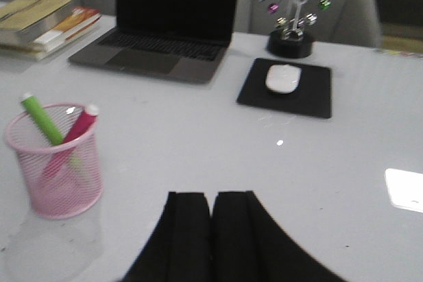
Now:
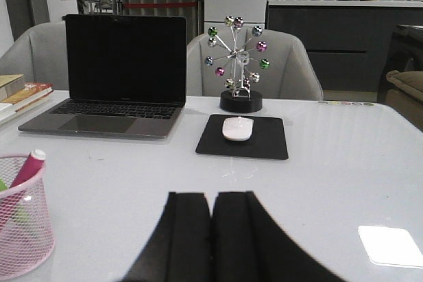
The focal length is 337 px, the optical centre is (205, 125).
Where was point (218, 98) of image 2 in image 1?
[266, 37]
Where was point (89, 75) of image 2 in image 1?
[135, 4]
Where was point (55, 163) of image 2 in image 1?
[102, 102]
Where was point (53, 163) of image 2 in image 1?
[100, 102]
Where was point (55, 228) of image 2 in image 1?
[104, 169]
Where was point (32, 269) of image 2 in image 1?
[84, 208]
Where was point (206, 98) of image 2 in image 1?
[252, 37]
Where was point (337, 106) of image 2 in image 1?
[396, 58]
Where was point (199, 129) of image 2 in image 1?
[242, 75]
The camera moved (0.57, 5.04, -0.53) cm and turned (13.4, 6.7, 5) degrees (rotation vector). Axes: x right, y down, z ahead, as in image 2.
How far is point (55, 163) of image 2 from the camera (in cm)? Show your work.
In image 1: (102, 102)
Lens distortion: small
Without the rotation = (102, 102) rotated by (-13.4, -6.7, -5) degrees = (57, 194)
Disparity in y = 194 - 163 = 31 px
Pixels from centre = 194 - 125 = 69 px
Depth = (focal length * move down - pixels from centre * move ahead) / disparity = (337 * 5.04 - 69 * (-0.53)) / 31 = (1698.48 - (-36.57)) / 31 = 1735.05 / 31 = 56.0 cm
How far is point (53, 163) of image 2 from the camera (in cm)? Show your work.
In image 1: (100, 102)
Lens distortion: small
Without the rotation = (100, 102) rotated by (-13.4, -6.7, -5) degrees = (55, 194)
Disparity in y = 194 - 163 = 31 px
Pixels from centre = 194 - 125 = 69 px
Depth = (focal length * move down - pixels from centre * move ahead) / disparity = (337 * 5.04 - 69 * (-0.53)) / 31 = (1698.48 - (-36.57)) / 31 = 1735.05 / 31 = 56.0 cm
